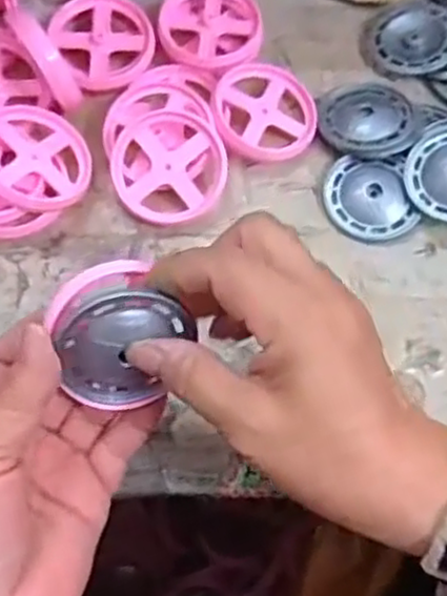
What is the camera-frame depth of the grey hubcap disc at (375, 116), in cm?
44.1
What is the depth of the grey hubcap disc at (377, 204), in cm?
42.2
